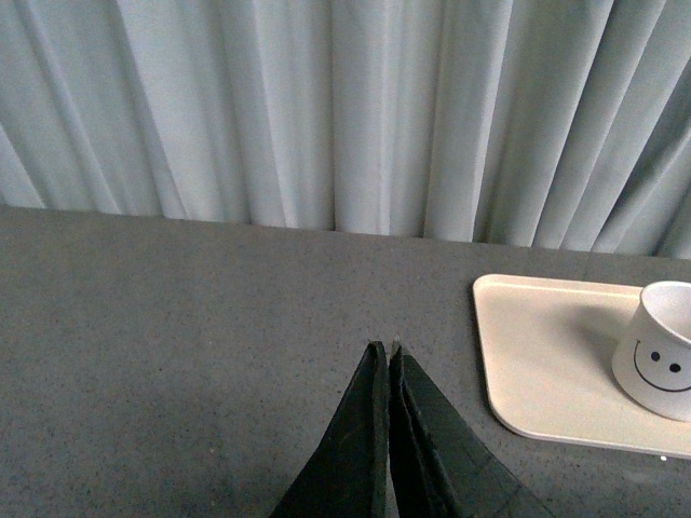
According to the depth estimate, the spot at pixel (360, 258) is 595 millimeters from the camera.
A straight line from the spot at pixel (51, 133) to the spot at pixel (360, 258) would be 493 millimeters long.
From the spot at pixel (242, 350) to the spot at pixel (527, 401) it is 274 millimeters.
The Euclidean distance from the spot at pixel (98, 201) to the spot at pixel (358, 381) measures 726 millimeters.
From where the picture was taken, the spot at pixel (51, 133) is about 631 millimeters away.
